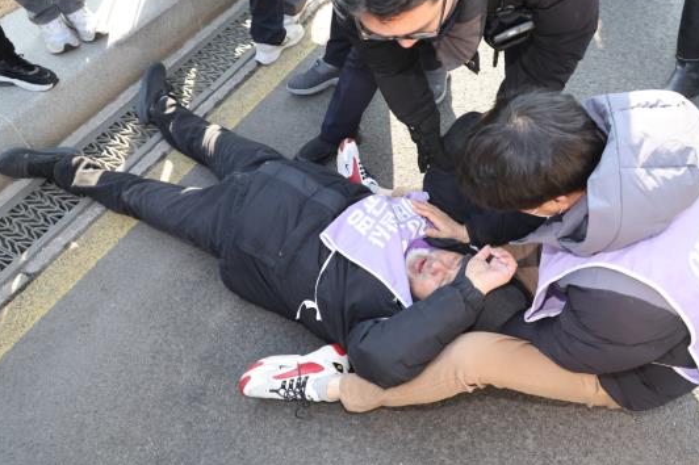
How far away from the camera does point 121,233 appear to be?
10.0ft

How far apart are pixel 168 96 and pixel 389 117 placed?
1184 mm

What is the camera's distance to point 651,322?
5.58ft

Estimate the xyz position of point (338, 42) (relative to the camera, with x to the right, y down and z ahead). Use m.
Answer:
(-0.06, -1.01, 3.42)

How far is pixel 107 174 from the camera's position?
3.08 metres

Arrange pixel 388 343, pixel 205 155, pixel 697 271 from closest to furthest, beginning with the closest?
pixel 697 271, pixel 388 343, pixel 205 155

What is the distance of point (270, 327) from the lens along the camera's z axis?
2661 mm

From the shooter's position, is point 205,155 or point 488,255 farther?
point 205,155

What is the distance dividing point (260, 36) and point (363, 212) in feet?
5.56

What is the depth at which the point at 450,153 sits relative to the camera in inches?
103

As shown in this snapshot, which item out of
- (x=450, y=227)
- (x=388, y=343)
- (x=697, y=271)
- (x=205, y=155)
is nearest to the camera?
(x=697, y=271)

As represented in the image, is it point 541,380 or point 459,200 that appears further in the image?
point 459,200

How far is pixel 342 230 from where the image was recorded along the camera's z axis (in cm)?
244

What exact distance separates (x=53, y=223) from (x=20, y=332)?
595 millimetres

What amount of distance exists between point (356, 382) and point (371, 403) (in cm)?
9

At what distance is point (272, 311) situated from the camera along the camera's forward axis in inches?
105

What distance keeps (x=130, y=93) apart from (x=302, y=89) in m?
0.98

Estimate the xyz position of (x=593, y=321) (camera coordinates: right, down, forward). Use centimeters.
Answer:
(67, 24, 175)

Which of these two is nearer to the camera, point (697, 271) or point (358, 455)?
point (697, 271)

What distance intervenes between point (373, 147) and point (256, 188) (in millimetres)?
892

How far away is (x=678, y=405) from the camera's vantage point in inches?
89.8

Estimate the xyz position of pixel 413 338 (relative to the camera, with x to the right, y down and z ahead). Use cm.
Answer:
(21, 34, 208)

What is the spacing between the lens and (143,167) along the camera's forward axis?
10.9ft
